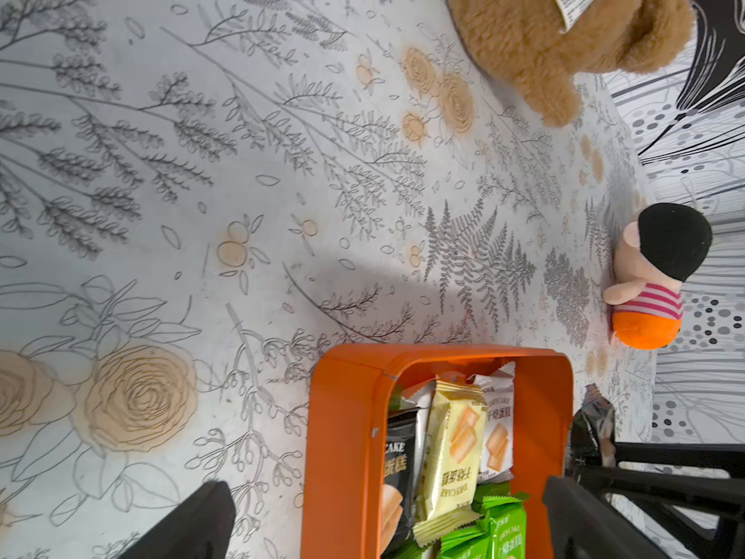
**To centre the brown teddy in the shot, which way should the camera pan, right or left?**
Right

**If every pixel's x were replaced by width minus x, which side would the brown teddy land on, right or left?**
Left

